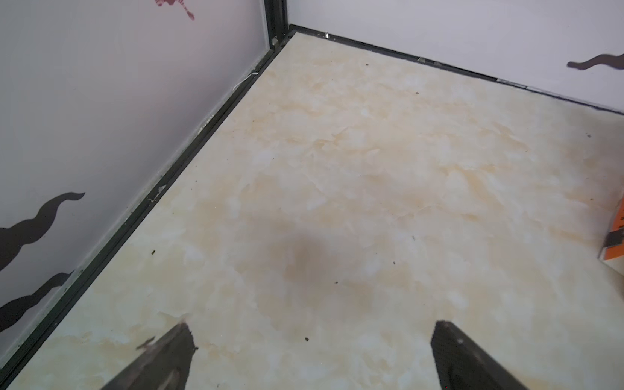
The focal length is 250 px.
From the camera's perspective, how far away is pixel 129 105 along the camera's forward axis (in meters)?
0.275

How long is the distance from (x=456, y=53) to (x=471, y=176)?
233 millimetres

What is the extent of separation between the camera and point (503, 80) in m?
0.407

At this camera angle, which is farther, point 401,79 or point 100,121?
point 401,79

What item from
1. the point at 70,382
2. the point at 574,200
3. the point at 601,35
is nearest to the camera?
the point at 70,382

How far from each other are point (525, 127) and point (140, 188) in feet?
1.650

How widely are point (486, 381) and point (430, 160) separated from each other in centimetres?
26.7

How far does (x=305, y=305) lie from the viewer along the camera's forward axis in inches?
8.65

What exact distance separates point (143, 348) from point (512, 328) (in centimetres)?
30.5

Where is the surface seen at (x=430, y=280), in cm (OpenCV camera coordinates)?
(10.9, 7.3, 23.2)

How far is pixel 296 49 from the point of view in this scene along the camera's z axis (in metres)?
0.414

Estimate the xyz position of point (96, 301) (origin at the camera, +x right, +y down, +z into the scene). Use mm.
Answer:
(-188, 87, 218)

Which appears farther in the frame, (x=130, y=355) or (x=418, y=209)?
(x=418, y=209)

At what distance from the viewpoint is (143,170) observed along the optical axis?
313 millimetres

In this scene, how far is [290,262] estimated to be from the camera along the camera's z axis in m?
0.238

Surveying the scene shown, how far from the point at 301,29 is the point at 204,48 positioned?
0.208 metres

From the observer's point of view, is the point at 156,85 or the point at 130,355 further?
the point at 156,85

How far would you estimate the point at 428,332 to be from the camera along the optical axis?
0.690 ft

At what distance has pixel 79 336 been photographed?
0.205 metres

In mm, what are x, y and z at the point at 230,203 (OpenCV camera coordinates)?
(-87, 8, 269)

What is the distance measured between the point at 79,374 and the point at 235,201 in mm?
174

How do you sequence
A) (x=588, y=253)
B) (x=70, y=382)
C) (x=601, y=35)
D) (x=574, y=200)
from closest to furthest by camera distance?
(x=70, y=382) → (x=588, y=253) → (x=574, y=200) → (x=601, y=35)

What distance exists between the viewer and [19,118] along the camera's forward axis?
20.0cm
